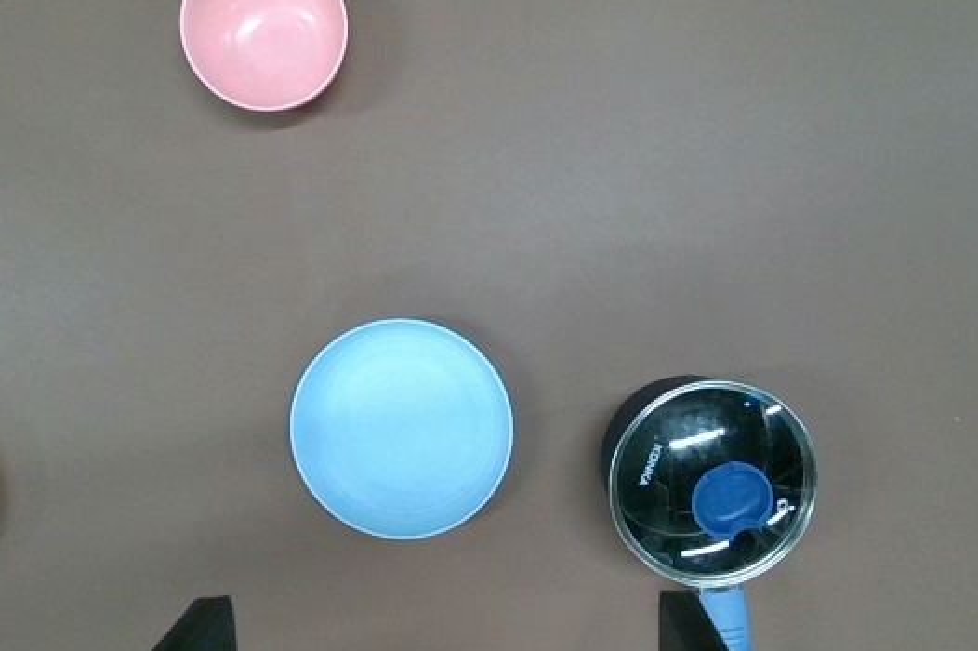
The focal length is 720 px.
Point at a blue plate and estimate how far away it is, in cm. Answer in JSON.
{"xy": [402, 408], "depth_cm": 66.4}
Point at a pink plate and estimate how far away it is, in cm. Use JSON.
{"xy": [261, 8], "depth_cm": 62.8}
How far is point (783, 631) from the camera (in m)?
0.687
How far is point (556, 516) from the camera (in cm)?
67.8
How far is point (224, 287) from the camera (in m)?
0.656
